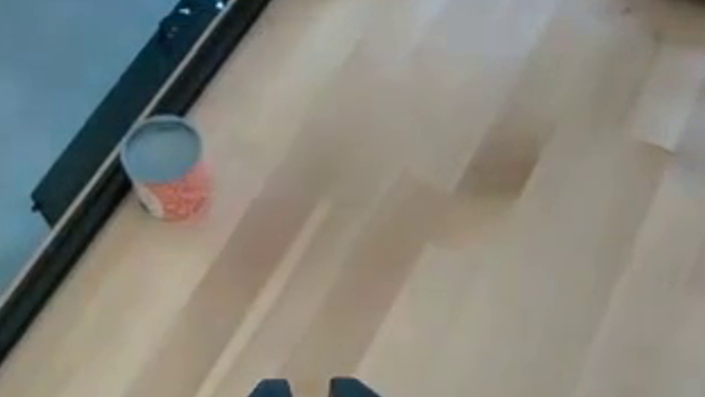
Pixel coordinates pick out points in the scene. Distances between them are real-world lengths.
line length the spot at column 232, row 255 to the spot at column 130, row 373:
12.6cm
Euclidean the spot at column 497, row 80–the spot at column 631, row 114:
11.5cm
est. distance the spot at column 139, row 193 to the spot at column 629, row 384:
39.7cm
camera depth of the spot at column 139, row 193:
58.3cm
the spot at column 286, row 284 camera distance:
57.9cm
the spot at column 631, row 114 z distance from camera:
68.3cm
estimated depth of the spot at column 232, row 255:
59.0cm
